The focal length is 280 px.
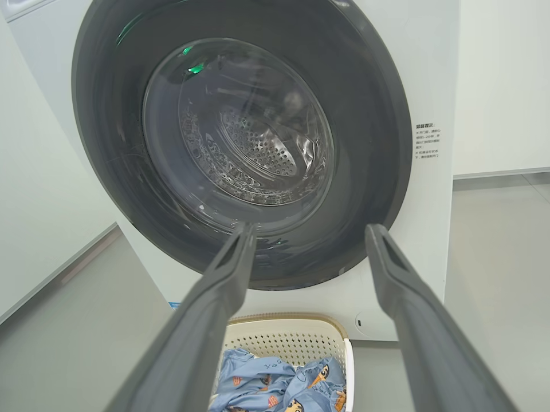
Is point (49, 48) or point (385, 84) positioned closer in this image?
point (385, 84)

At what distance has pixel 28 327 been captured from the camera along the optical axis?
856 mm

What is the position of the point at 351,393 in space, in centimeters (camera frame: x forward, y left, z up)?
(36.3, -9.9, -24.6)

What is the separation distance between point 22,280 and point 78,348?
251 mm

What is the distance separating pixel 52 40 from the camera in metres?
0.371

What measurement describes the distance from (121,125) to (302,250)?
0.310m

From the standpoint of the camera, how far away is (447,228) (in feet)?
1.210

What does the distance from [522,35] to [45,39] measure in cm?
101.4

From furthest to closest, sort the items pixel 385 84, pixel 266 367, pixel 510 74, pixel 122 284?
pixel 122 284
pixel 510 74
pixel 266 367
pixel 385 84

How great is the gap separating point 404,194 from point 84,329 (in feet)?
2.912

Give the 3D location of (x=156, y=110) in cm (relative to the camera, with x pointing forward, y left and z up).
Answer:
(39.8, 16.3, 13.1)

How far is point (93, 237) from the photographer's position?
98.1cm

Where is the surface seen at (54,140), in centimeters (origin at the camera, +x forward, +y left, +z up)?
(88.3, 66.3, 19.8)

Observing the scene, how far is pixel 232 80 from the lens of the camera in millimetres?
355

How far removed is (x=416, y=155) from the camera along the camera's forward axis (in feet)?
1.073

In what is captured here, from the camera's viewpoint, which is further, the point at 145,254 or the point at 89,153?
the point at 145,254

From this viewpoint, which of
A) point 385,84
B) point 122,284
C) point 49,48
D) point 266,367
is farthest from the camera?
point 122,284

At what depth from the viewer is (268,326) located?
0.520 m

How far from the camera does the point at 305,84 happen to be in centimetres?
31.6

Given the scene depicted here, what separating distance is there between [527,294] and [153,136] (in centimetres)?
78.1

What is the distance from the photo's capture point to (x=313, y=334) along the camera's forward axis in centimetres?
49.8

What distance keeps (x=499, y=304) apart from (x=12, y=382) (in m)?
1.137

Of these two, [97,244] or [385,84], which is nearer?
[385,84]
